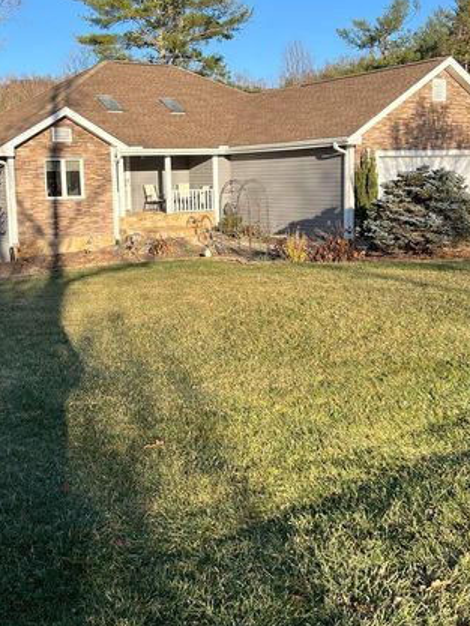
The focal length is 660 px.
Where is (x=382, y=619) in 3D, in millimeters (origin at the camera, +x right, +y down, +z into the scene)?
(583, 1212, 2760)

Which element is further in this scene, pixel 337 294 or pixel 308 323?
pixel 337 294

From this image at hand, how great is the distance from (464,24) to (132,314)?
99.0 feet

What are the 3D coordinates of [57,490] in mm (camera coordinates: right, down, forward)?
(-1045, 1037, 3954)

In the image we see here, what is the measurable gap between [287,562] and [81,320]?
239 inches

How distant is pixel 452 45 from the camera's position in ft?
104

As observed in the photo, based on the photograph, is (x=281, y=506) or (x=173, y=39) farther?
(x=173, y=39)

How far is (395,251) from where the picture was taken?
580 inches

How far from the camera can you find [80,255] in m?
16.8

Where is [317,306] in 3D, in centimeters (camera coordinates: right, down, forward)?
(104, -8, 837)

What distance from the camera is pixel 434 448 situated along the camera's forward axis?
441cm

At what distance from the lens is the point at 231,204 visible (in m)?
21.2

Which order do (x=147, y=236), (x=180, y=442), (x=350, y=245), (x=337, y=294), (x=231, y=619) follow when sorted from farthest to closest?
(x=147, y=236), (x=350, y=245), (x=337, y=294), (x=180, y=442), (x=231, y=619)

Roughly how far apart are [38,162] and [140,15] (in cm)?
1855

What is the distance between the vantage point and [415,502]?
3.67 meters

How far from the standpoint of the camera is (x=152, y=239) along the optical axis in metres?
18.3

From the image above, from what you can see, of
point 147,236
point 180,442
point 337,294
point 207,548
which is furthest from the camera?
point 147,236

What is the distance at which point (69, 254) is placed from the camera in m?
17.2

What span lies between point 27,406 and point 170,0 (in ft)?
103

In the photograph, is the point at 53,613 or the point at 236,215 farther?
the point at 236,215

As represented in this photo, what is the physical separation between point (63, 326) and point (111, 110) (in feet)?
46.5

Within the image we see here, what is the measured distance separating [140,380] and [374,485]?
270 centimetres

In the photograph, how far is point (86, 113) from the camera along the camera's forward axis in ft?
65.1
